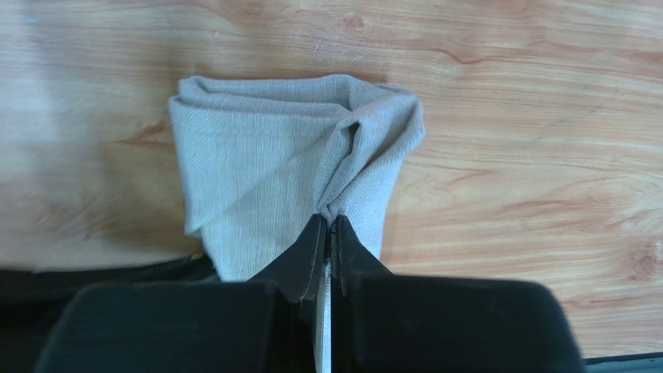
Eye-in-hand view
Need depth of the surface at (393, 200) from the camera. I need it in meters.
about 0.20 m
Need depth of the napkin at (264, 163) from the camera. I need it in meters.
about 0.17 m
Need depth of the surface at (75, 64) from the camera. I need it in meters.
about 0.14 m
Need depth of the surface at (626, 198) from the camera. I need it in meters.
about 0.23 m
Need depth of the surface at (18, 22) from the camera. I need it in meters.
about 0.13 m
Need depth of the surface at (186, 206) from the camera. I need it in meters.
about 0.17 m
Tell me the distance from the viewpoint to the surface at (251, 206). I need it in meters.
about 0.18 m
Camera distance of the surface at (465, 274)? I need it in meters.
about 0.24 m
